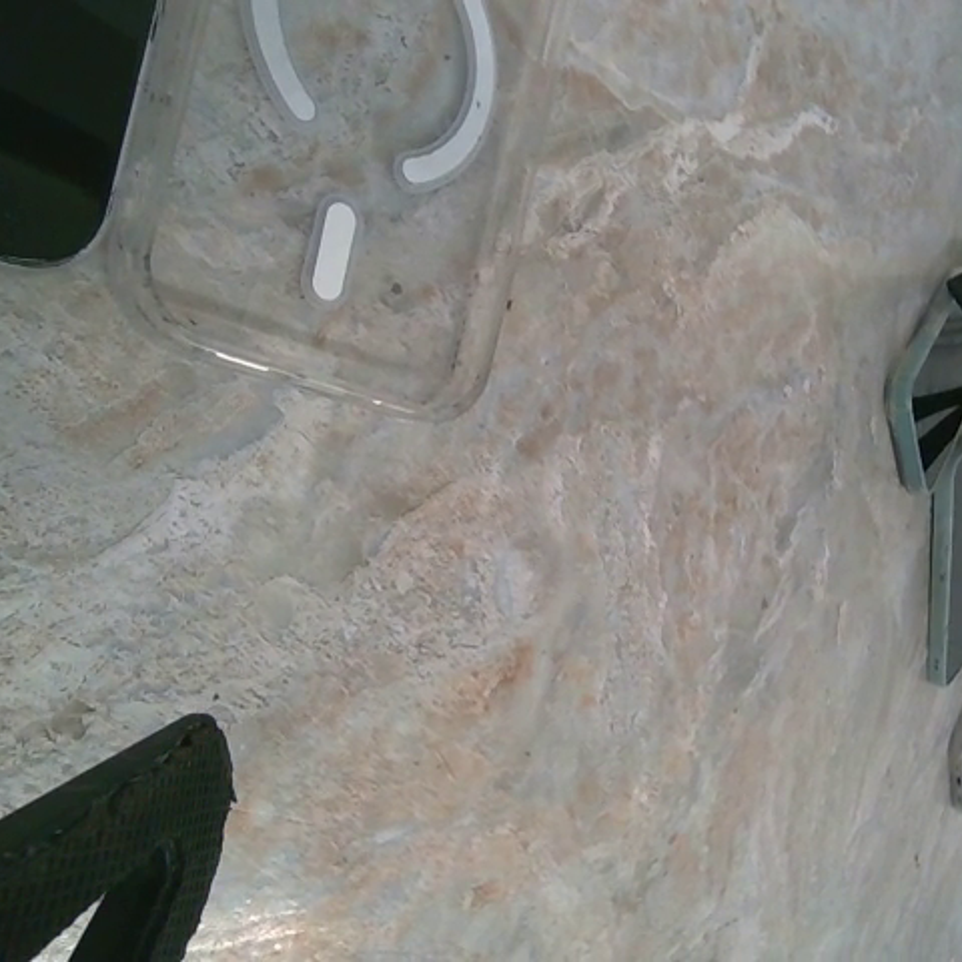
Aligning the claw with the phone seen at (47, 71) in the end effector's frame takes 7.9 cm to the left and 7.4 cm up.
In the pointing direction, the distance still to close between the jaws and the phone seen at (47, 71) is 5.6 cm.
